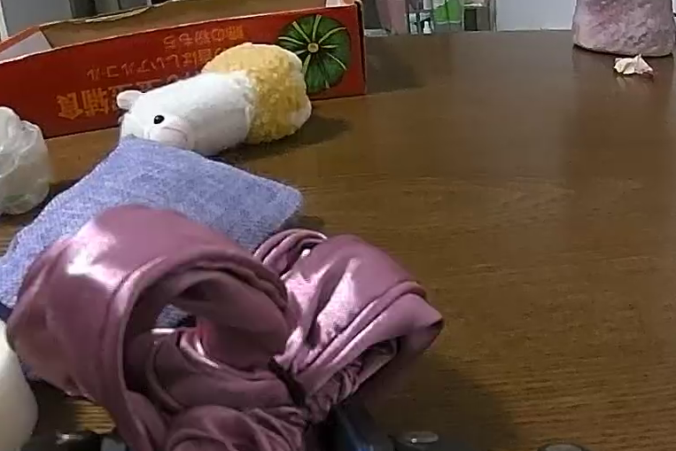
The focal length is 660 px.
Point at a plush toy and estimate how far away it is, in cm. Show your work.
Pixel: (248, 93)
Endpoints: (121, 125), (304, 80)
Size in pixels = sqrt((304 - 121)^2 + (125 - 80)^2) = 188 px
True size: about 11.5 cm
Depth = focal length * true size / size in pixels = 660 * 11.5 / 188 = 40.4 cm
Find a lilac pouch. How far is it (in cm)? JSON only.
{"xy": [213, 193], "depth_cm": 27.0}
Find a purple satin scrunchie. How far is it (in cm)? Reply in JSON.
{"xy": [219, 401], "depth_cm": 11.2}
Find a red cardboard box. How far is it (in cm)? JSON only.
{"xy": [61, 73], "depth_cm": 48.0}
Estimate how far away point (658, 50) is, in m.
0.514
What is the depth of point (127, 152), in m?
0.296
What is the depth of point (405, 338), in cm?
12.6
